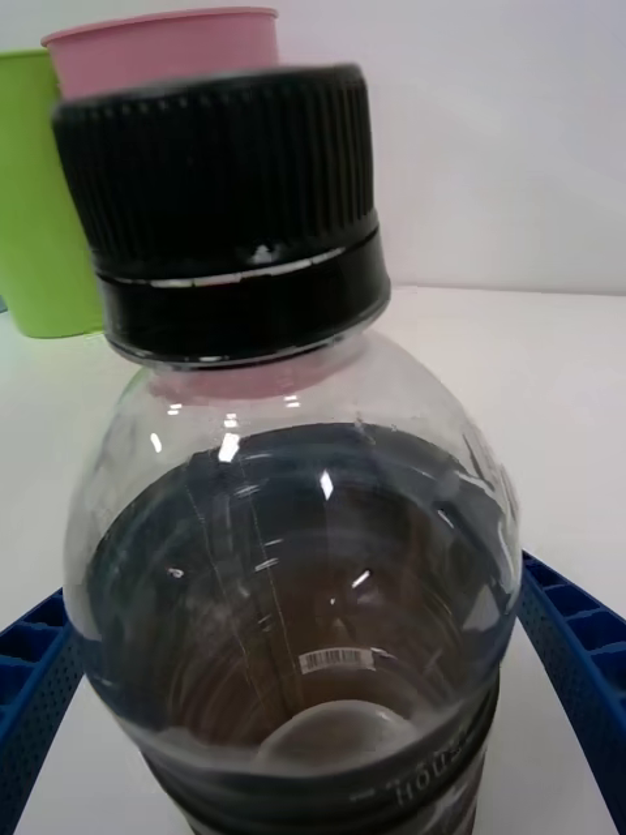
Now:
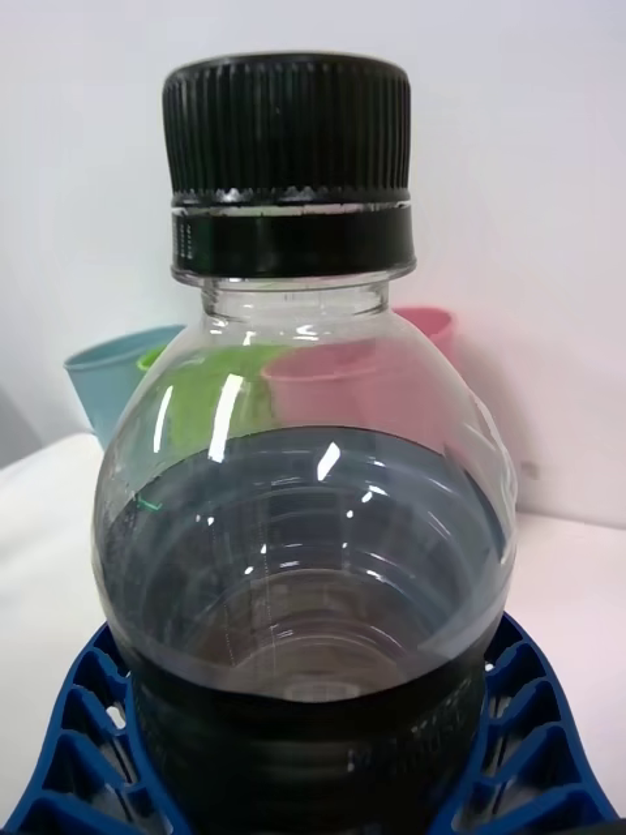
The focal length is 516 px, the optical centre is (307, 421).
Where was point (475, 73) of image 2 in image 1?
out of view
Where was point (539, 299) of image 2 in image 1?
[366, 18]
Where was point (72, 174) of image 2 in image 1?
out of view
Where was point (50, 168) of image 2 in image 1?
out of view
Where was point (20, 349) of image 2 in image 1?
out of view
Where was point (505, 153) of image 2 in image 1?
out of view
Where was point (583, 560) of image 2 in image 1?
[402, 309]
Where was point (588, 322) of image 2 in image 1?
[413, 45]
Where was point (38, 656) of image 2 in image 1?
out of view
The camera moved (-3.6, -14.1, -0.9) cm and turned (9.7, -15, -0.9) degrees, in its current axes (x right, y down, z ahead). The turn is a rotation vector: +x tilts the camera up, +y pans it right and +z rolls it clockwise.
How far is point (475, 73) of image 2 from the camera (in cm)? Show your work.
In image 1: out of view, so can't triangulate
Estimated depth ≈ 37.7 cm
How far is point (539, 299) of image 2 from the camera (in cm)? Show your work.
In image 1: (366, 18)
Lens distortion: too large to triangulate
Estimated depth ≈ 42.1 cm
